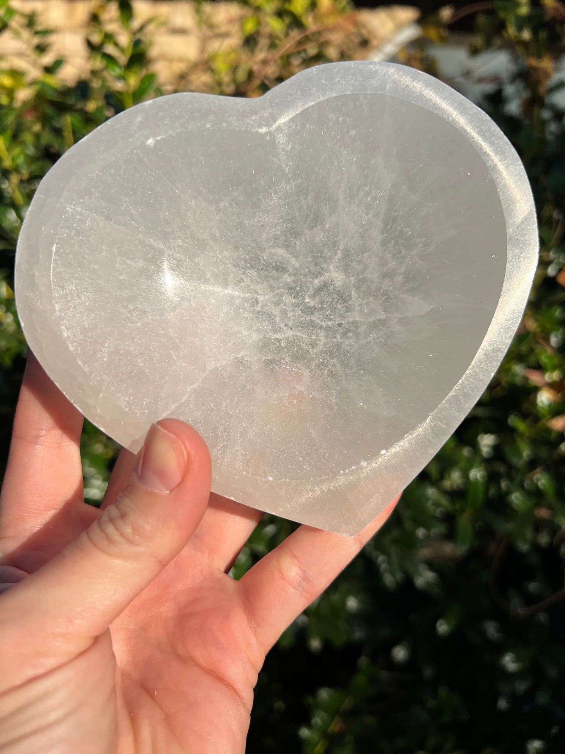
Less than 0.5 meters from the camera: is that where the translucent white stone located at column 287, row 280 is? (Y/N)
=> Y
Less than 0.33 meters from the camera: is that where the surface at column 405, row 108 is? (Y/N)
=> Y
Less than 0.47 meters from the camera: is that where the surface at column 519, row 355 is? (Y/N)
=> Y
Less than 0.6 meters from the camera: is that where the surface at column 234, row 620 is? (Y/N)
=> Y
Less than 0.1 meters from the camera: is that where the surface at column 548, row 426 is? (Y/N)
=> N
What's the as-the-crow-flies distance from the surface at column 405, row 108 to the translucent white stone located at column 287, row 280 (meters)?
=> Just about 0.056 meters.
